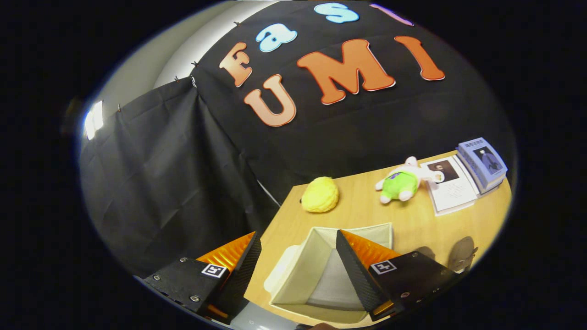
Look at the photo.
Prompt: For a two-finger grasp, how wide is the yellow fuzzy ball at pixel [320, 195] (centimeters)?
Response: Something like 14.5 centimeters.

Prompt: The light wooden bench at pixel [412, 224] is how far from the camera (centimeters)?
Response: About 31.5 centimeters.

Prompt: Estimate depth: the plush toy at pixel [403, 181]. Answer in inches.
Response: The plush toy at pixel [403, 181] sits about 14.2 inches away.

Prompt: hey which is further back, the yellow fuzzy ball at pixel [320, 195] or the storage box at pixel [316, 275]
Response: That's the yellow fuzzy ball.

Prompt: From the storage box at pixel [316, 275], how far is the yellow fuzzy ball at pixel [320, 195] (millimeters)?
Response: Looks like 326 millimeters.

